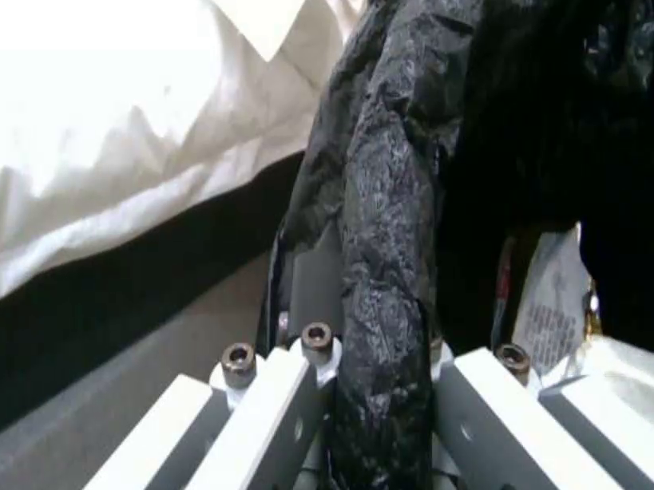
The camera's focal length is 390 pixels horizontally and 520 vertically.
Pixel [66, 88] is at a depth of 12 inches.
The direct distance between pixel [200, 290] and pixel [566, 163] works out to 18 inches.
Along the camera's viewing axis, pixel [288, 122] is 21 inches out.
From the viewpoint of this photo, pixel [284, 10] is 15 inches away.
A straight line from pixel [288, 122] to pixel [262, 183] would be 4 inches long.
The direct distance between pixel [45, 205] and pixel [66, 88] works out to 3 inches.
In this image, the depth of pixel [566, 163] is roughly 8 inches.
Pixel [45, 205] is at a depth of 12 inches.
